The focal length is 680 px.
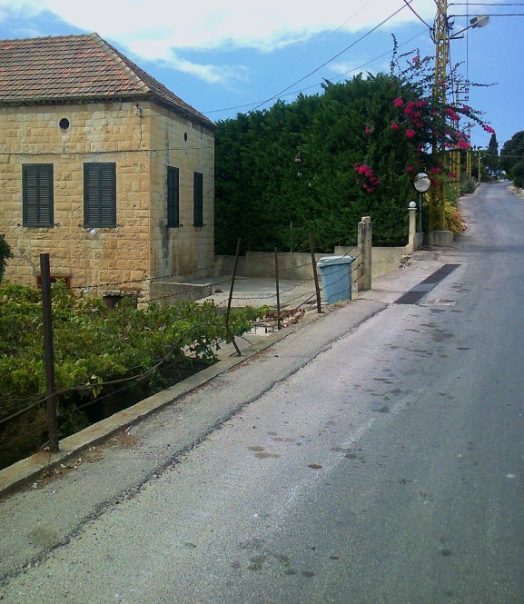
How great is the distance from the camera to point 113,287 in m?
18.9

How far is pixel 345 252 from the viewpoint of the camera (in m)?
21.2

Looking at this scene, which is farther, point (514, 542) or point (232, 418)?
point (232, 418)

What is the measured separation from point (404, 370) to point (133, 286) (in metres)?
12.1

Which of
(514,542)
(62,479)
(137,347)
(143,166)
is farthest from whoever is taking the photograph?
(143,166)

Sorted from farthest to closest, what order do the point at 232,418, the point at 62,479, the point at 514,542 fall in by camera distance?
the point at 232,418
the point at 62,479
the point at 514,542

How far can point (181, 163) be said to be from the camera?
20.0 meters

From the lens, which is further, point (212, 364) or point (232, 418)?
point (212, 364)

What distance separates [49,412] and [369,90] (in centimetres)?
1753

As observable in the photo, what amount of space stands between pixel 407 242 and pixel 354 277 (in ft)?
6.64

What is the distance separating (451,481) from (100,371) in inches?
144

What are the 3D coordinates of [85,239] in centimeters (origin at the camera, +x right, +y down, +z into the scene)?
(-490, -174, 1883)

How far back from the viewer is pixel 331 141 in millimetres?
20743

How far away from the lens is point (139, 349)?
7.44 m

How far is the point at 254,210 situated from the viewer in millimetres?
22731

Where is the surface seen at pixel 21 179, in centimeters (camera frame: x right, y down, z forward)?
(-681, -347, 1914)

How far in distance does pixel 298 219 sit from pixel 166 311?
1371 centimetres

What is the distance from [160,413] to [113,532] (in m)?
2.31

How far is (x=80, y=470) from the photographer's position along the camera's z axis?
4848mm

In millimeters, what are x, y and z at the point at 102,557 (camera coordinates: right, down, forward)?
(-868, 1386, 3668)

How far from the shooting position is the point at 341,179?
2047cm

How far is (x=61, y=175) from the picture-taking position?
18.8 meters

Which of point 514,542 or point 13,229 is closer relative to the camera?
point 514,542
